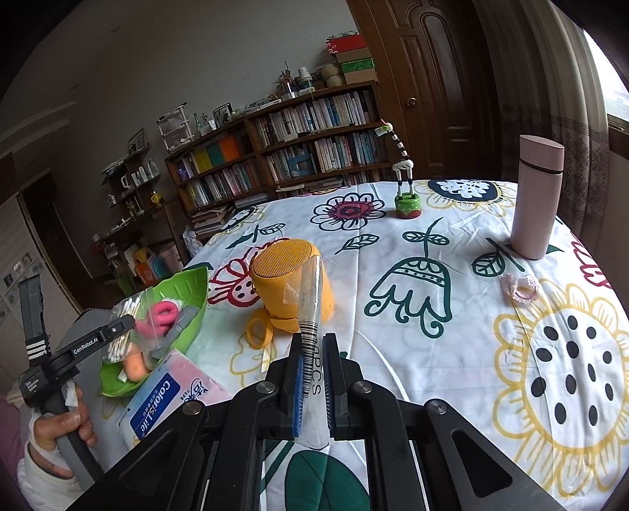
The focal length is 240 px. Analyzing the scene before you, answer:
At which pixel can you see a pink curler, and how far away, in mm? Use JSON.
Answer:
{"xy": [161, 315], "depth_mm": 274}

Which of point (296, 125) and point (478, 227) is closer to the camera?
point (478, 227)

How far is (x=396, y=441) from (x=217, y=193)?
194.1cm

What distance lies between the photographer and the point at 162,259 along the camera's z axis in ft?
6.524

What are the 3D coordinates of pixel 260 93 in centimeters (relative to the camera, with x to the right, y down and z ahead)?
(-37.6, -123.5, 125.2)

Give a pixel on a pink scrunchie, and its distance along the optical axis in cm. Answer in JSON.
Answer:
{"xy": [519, 289], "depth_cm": 20.0}

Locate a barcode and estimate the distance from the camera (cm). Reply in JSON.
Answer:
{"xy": [308, 340], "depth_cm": 10.6}

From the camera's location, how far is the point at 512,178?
40.12 inches

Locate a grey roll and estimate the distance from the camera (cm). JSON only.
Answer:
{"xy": [185, 318], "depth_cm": 26.6}

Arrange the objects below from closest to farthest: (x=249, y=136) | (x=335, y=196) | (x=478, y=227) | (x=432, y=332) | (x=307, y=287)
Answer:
(x=307, y=287) → (x=432, y=332) → (x=478, y=227) → (x=335, y=196) → (x=249, y=136)

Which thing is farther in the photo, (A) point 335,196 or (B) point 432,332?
(A) point 335,196

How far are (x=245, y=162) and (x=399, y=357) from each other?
1.655 metres

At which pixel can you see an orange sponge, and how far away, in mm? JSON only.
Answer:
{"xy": [136, 366], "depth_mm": 231}

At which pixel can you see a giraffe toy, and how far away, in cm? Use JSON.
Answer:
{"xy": [405, 189], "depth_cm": 37.7}

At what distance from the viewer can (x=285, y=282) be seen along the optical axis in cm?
20.8

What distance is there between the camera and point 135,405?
16.3 cm

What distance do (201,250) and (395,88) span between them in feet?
4.800

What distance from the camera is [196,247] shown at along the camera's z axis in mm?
1889

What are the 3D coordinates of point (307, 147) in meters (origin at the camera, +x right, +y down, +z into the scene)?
(-0.057, -0.809, 1.361)

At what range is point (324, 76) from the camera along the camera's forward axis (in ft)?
3.599

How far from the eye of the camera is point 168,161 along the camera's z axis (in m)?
1.484

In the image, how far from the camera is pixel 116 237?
1.842m

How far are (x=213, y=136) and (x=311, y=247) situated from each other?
5.460 feet
